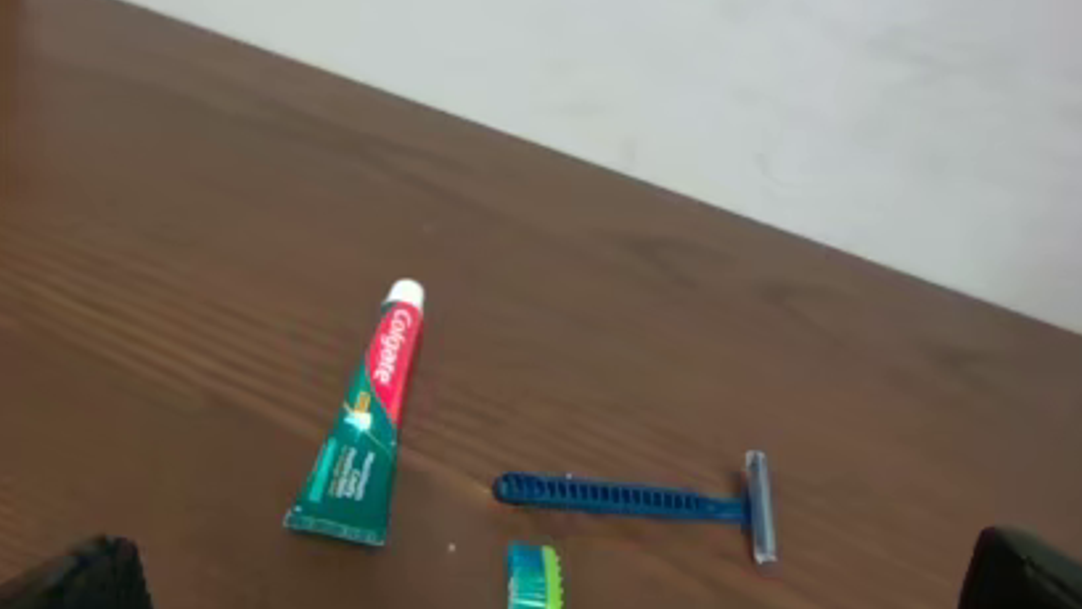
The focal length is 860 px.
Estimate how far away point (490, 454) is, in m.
0.35
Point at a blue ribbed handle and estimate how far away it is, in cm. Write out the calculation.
Pixel: (567, 493)
Endpoints: (496, 486), (746, 511)
Size in the image = sqrt((746 - 496)^2 + (511 - 486)^2) = 251 px
Real size ≈ 10.5 cm
Distance from the camera = focal length * real size / size in the image = 860 * 10.5 / 251 = 36.0 cm
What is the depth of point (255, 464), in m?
0.32
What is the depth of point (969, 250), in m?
0.59
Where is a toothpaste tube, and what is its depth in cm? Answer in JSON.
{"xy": [337, 509], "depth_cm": 29.6}
